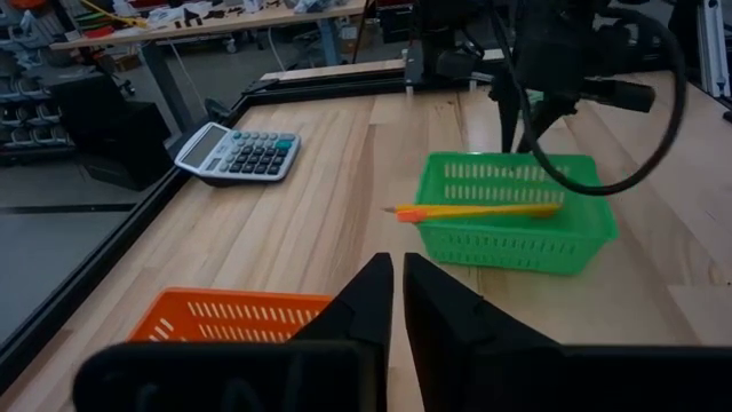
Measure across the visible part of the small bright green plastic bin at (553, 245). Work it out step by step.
Physical span ≈ 10.4 cm
Opposite edges: (511, 267), (521, 155)
Span in pixels = √((521 − 511)² + (267 − 155)²) = 112 px
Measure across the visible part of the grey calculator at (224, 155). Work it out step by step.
Physical span ≈ 15.2 cm
Opposite edges: (181, 150), (291, 164)
Span in pixels = √((291 − 181)² + (164 − 150)²) = 111 px
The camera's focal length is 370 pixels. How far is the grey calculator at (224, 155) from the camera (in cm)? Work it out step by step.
Depth = focal length × physical span ÷ span in pixels = 370 × 15.2 ÷ 111 = 50.7 cm
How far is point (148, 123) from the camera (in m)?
2.100
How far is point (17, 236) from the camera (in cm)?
206.4
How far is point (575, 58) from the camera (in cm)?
26.6
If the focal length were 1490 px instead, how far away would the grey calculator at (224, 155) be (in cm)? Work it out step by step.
Depth = focal length × physical span ÷ span in pixels = 1490 × 15.2 ÷ 111 = 204.0 cm
